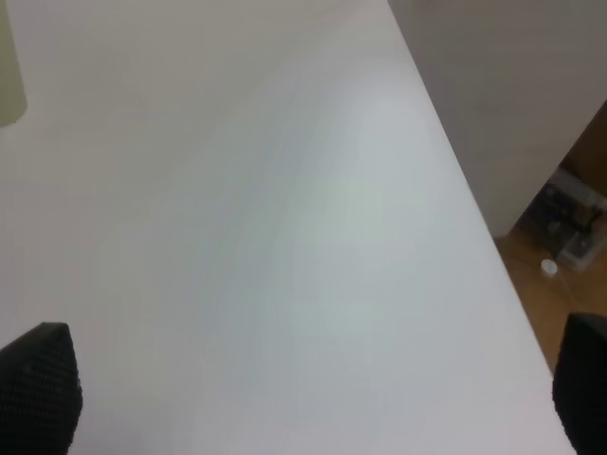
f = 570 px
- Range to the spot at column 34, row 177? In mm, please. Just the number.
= 386
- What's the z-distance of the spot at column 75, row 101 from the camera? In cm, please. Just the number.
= 43.7
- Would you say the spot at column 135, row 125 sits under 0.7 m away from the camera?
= yes
